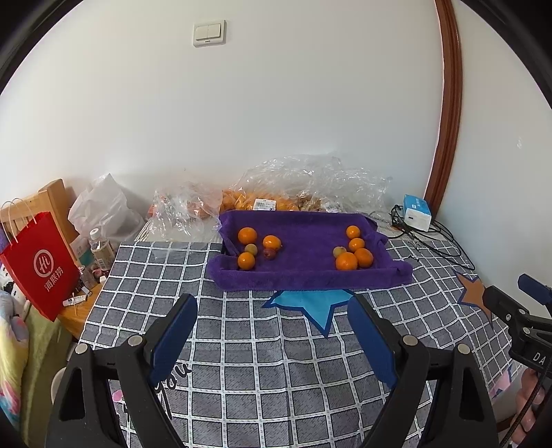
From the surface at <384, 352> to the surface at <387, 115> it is 0.691 m.
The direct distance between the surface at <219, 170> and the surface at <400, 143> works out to 0.592 m.
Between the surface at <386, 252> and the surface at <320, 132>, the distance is 0.382 m.
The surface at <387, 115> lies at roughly 0.507 m from the camera.
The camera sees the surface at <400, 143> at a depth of 0.556 m.
